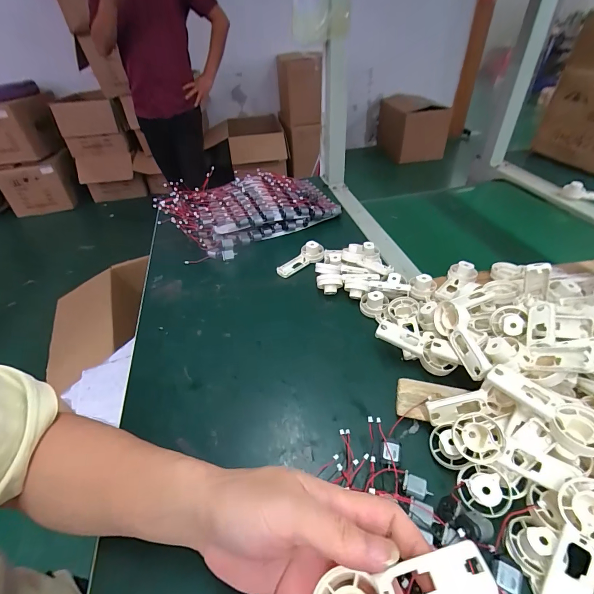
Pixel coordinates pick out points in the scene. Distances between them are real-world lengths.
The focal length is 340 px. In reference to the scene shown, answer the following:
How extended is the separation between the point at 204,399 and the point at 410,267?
1.279 feet

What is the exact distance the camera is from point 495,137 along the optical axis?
33.45 inches

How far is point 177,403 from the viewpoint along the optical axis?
15.25 inches

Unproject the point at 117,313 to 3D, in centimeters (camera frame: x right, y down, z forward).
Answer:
(-65.4, 6.1, 122.9)

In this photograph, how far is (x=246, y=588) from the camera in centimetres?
20.6

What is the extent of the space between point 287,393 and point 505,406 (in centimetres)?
22.3

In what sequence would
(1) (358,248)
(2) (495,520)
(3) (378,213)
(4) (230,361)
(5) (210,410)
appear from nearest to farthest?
(2) (495,520) < (5) (210,410) < (4) (230,361) < (1) (358,248) < (3) (378,213)

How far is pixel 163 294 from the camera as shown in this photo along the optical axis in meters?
0.538

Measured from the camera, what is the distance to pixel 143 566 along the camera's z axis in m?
0.266

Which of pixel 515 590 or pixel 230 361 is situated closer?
pixel 515 590

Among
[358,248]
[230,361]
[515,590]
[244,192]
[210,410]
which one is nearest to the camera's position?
[515,590]

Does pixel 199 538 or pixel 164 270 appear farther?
pixel 164 270

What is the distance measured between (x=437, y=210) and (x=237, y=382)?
2.227 feet

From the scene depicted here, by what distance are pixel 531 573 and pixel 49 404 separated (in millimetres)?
411

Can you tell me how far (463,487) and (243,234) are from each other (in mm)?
505

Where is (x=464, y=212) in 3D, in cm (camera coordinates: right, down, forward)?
(41.4, -20.9, 83.1)

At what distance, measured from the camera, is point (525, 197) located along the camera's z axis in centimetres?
83.0

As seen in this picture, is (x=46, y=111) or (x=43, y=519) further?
(x=46, y=111)

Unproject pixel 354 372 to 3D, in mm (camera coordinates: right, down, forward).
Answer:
(69, 90, 400)

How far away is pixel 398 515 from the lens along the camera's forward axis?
201 millimetres

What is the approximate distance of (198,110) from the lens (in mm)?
1646

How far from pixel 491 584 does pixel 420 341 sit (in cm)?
24.6

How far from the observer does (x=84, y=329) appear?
1.211 meters
